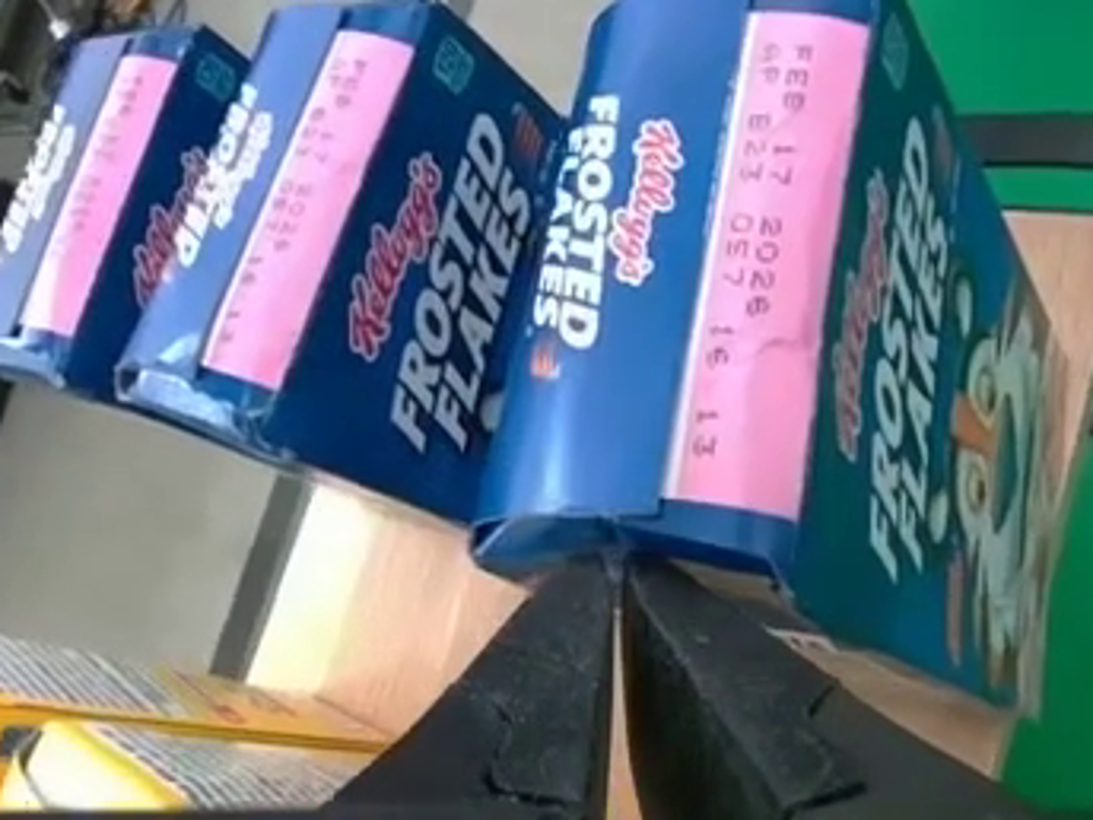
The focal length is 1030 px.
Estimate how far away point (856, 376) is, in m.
0.114
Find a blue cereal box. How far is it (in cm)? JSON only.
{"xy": [316, 354], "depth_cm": 14.9}
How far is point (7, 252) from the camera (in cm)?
19.4
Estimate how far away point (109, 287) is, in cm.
18.5
